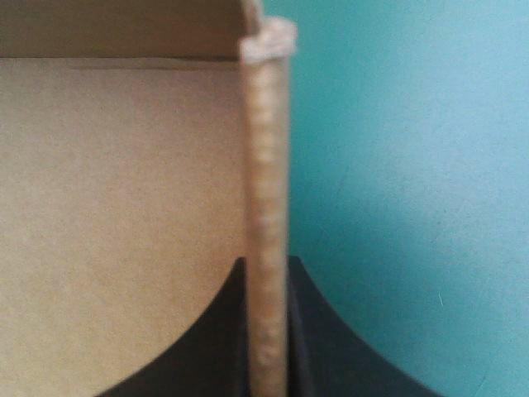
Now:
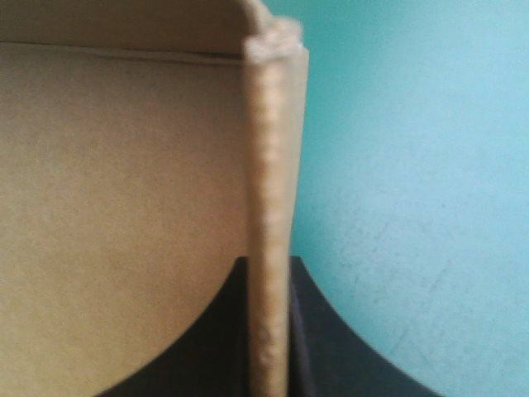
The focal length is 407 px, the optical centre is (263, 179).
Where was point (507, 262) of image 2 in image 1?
[382, 157]
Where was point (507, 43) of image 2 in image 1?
out of view
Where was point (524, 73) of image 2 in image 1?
out of view
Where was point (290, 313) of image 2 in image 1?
on the gripper
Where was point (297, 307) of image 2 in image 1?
on the gripper
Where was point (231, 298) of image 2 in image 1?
on the gripper
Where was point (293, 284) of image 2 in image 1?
on the gripper
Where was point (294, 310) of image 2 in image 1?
on the gripper
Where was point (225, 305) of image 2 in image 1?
on the gripper
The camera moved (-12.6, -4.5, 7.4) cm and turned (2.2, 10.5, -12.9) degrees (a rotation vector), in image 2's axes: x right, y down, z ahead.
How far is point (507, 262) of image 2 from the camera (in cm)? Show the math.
Match in image 1: (382, 157)
Lens distortion: small
Corrected for the turn = (382, 157) rotated by (-2.2, -10.5, 12.9) degrees = (305, 191)
Parallax in x = 305 − 507 = -202 px
Pixels from centre = 305 − 263 = 42 px
Depth = (focal length × move right − pixels from centre × move ahead) ÷ parallax = (407 × (-12.6) − 42 × 7.4) ÷ (-202) = (-5128.2 − 310.8) ÷ (-202) = -5439 ÷ (-202) = 26.9 cm
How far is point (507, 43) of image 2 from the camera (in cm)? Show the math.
Match in image 1: out of view, so can't triangulate
Depth ≈ 31.3 cm
